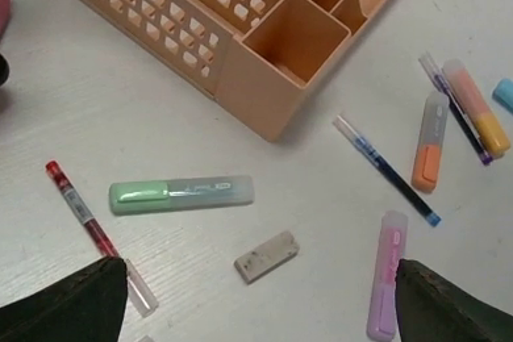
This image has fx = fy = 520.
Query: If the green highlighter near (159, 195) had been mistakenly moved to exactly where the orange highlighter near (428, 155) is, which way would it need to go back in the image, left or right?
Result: left
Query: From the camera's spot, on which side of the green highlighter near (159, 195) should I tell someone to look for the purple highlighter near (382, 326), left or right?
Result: right
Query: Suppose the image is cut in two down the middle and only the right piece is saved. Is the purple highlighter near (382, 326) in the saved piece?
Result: yes
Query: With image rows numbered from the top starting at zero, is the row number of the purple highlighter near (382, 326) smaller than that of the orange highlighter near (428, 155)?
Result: no
